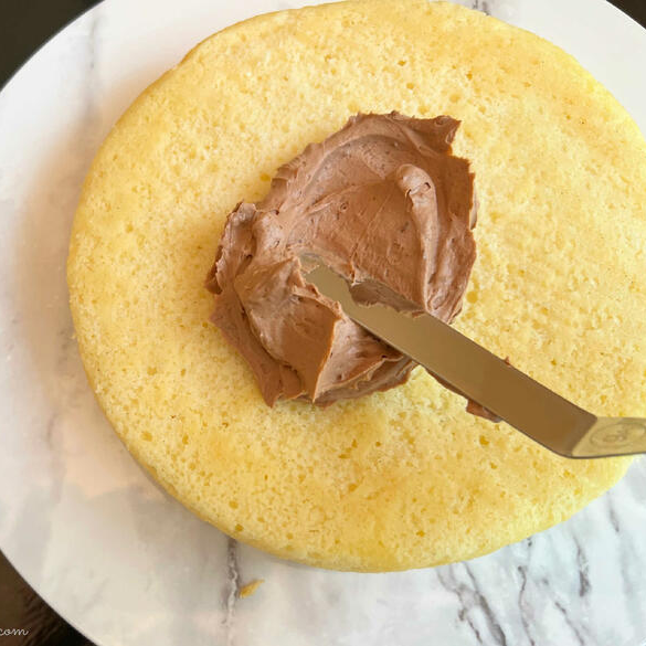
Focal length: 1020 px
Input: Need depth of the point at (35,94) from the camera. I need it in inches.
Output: 16.0in
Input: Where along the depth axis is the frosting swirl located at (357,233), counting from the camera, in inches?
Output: 13.6in
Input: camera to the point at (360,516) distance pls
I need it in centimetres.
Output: 34.6cm
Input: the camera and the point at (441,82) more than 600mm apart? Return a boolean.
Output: false
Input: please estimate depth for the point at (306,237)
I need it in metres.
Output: 0.347m
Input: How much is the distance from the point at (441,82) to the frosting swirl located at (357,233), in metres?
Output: 0.072m
